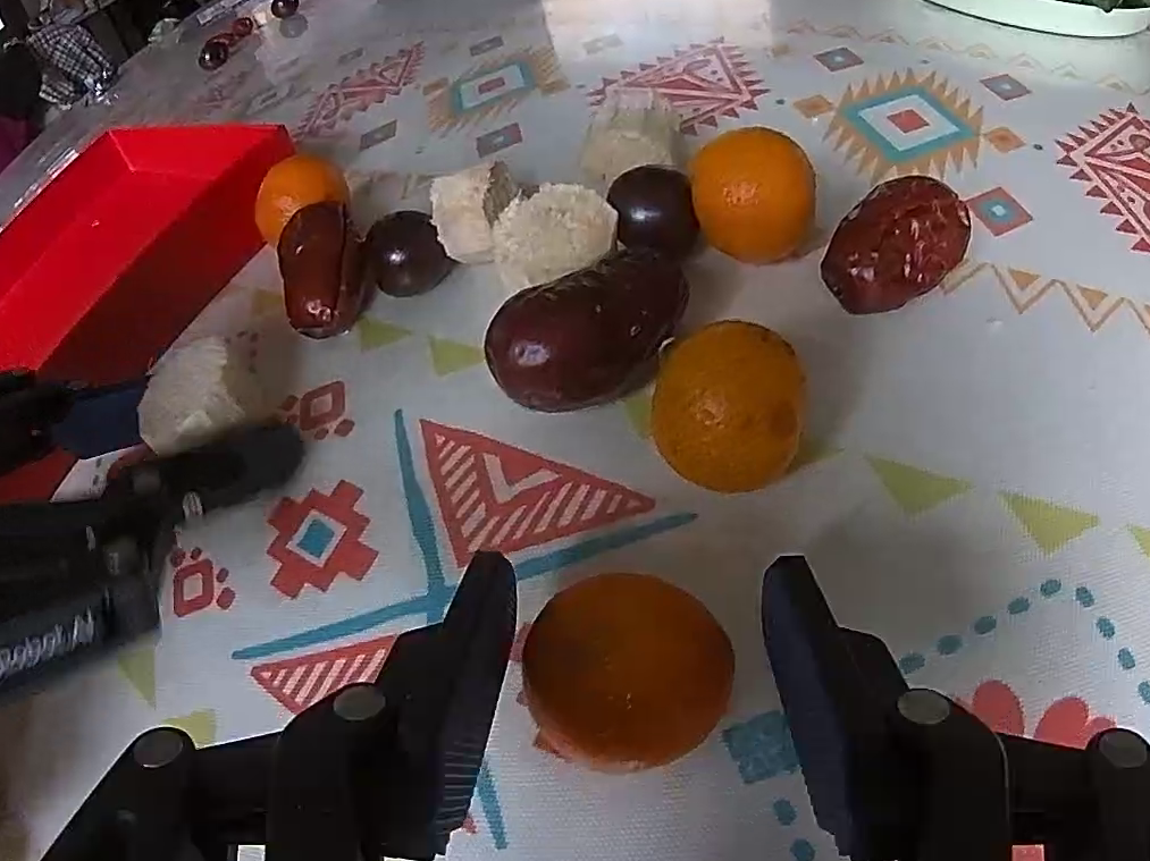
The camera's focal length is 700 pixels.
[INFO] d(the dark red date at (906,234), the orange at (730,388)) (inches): 2.6
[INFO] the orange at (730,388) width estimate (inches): 1.1
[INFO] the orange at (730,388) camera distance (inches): 4.9
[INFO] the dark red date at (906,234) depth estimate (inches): 6.0
